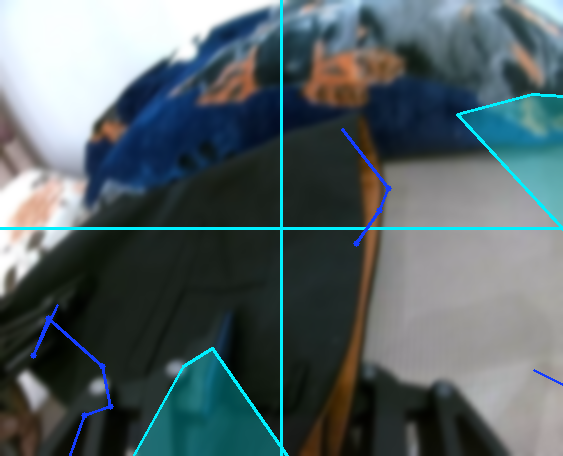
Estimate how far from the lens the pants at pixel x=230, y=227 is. Roughly 14.7 centimeters.
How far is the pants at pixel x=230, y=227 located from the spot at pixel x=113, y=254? Roughly 12.0 centimeters.
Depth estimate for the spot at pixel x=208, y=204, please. Roughly 17.3 centimeters.
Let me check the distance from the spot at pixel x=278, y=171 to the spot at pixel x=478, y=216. Roughly 12.8 centimeters.
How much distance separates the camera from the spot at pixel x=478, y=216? Roughly 13.2 centimeters.
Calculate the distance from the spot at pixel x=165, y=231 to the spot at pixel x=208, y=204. Roughly 4.1 centimeters.
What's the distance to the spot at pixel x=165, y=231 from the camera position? Roughly 18.1 centimeters.
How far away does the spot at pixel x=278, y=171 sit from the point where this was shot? Roughly 13.6 centimeters.
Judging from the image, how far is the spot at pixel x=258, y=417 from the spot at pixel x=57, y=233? Roughly 50.5 centimeters.
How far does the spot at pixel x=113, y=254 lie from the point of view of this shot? Roughly 18.6 centimeters.
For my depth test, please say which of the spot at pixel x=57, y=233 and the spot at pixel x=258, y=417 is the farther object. The spot at pixel x=57, y=233.
